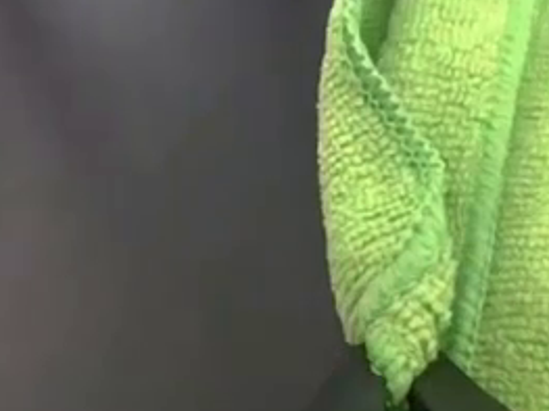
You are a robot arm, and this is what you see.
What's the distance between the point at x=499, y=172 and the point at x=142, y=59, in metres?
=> It's about 0.091m.
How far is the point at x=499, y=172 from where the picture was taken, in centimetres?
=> Somewhere near 10.9cm.
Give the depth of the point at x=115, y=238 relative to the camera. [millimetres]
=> Its depth is about 142mm.
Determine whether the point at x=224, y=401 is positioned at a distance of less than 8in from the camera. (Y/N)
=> Y
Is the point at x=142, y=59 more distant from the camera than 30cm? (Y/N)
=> N
